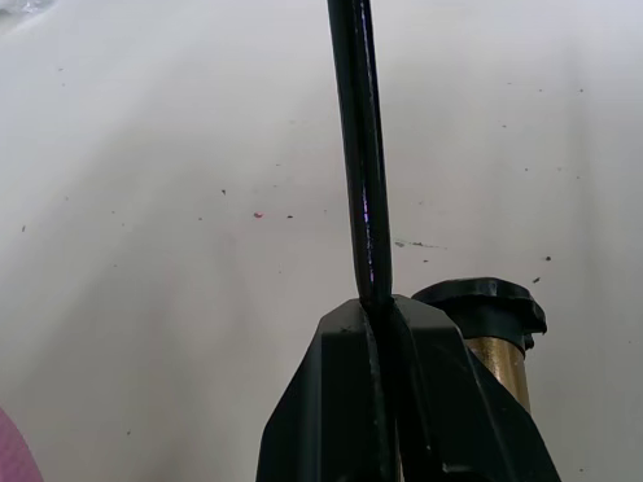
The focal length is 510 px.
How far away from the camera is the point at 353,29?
0.080 meters

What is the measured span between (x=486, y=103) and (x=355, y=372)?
0.258m

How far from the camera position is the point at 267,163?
0.275 meters

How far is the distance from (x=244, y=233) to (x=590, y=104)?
0.201 meters

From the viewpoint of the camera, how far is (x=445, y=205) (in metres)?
0.238

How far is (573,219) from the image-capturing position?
222mm

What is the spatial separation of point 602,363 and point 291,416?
0.149 metres

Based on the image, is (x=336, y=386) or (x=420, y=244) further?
(x=420, y=244)

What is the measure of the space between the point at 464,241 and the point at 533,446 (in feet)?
0.545

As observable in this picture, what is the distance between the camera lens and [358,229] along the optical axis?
9.1cm

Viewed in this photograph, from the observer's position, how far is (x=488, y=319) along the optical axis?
0.149 metres

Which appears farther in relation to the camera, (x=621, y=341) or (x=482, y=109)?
(x=482, y=109)

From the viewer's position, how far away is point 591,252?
0.209m

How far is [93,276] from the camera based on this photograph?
0.237 m

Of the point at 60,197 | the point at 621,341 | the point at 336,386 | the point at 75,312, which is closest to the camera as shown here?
the point at 336,386

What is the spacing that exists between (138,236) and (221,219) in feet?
0.138

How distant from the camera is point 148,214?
0.262m

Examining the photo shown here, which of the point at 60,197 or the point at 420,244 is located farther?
the point at 60,197

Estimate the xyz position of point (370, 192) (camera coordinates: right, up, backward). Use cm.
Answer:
(0.8, 0.8, -8.8)

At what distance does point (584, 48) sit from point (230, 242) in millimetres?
254

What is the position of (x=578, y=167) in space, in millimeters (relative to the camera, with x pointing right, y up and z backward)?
(124, 35, -244)

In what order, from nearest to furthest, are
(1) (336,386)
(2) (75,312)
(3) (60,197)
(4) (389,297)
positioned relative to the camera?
(1) (336,386) → (4) (389,297) → (2) (75,312) → (3) (60,197)

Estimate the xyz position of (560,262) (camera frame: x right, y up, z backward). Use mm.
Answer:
(99, -9, -207)
